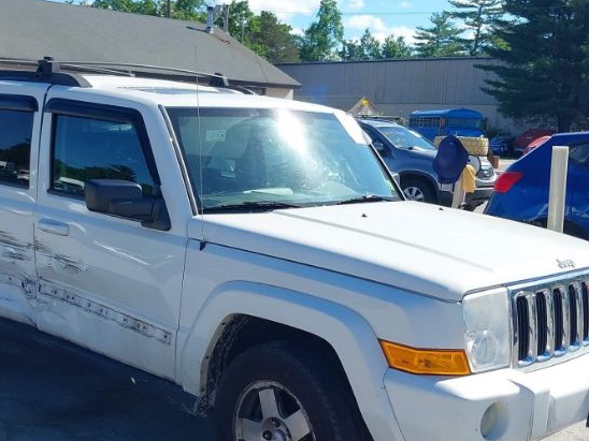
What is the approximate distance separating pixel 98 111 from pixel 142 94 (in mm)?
288

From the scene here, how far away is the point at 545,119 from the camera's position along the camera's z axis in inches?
2193

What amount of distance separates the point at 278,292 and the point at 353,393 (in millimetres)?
538

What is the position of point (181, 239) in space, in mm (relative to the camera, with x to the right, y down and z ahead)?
(-554, 94, 4453)

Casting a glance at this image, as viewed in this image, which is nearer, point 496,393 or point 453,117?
point 496,393

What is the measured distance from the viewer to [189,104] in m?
4.93

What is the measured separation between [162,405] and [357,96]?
5659cm

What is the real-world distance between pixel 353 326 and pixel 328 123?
81.7 inches

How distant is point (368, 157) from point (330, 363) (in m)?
1.97

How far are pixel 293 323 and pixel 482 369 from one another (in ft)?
2.59

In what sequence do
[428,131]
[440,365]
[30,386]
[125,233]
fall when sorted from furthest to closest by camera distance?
[428,131], [30,386], [125,233], [440,365]

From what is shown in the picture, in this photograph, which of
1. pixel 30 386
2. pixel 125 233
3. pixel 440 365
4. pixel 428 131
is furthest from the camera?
pixel 428 131

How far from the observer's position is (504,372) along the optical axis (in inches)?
153

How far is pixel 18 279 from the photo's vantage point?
5.44m

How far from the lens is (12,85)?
566cm

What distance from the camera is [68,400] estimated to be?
19.0ft

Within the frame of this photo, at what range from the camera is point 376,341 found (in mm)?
3775

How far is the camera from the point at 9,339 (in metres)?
5.57

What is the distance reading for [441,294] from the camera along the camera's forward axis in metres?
3.71

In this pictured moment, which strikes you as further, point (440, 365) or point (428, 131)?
point (428, 131)

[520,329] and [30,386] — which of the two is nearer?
[520,329]

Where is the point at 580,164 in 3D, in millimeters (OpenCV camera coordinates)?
(2824, -550, 9510)

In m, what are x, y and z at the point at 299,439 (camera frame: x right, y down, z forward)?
(0.02, 0.97, 4.06)
